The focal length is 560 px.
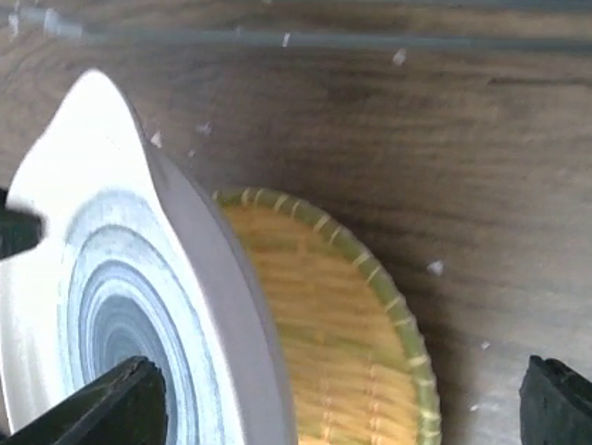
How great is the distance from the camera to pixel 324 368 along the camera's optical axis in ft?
0.830

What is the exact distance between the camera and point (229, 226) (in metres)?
0.158

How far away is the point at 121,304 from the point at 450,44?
15.6cm

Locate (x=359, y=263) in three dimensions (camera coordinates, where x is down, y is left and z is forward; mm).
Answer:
(16, -25, 217)

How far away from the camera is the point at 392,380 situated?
0.224 metres

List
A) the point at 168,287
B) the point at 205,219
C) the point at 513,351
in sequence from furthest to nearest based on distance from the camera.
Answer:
1. the point at 513,351
2. the point at 168,287
3. the point at 205,219

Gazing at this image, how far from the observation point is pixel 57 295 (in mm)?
246

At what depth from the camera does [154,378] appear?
0.093 meters

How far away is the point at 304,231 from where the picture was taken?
233mm

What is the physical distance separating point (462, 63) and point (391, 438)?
0.153 m

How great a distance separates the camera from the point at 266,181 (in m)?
0.270

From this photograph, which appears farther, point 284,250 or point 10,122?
point 10,122

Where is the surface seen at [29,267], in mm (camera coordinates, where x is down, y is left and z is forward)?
(20, 117, 253)

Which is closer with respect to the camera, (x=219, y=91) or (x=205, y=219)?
(x=205, y=219)

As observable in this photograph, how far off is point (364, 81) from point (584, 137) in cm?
9.0

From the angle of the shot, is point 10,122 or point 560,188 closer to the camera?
point 560,188

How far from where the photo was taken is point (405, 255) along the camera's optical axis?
0.755 ft

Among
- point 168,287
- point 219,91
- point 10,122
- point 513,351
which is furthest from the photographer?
point 10,122

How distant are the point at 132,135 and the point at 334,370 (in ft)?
0.472

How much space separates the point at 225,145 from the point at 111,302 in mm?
102

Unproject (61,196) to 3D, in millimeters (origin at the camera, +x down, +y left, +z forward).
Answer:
(-10, 92, 225)

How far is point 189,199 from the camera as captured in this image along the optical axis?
15.2 centimetres

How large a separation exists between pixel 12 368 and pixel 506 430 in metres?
0.215
